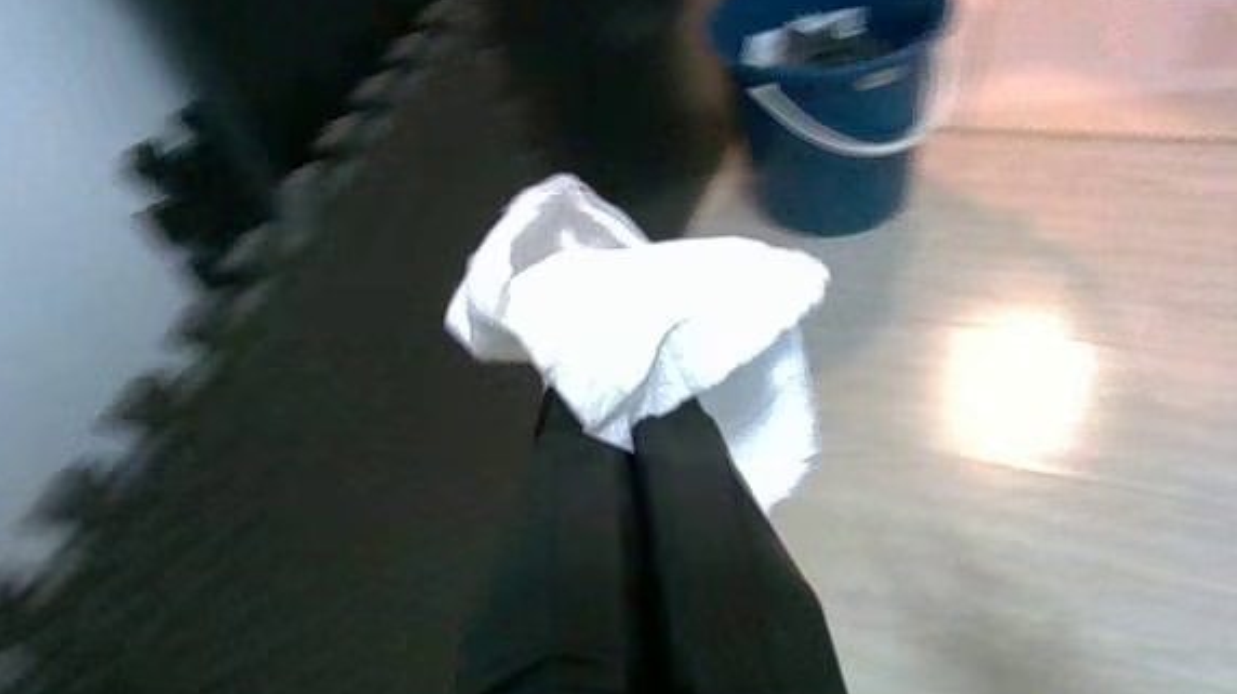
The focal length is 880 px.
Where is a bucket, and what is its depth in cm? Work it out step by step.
Position in the image: (835, 130)
Endpoints: (737, 97), (945, 92)
Size in the image = √((945 − 737)² + (97 − 92)²) = 208 px
True size ≈ 26.4 cm
Depth = focal length × true size / size in the image = 880 × 26.4 / 208 = 111.7 cm
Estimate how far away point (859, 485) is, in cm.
92.1
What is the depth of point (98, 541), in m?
0.386
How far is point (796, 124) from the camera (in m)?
1.021
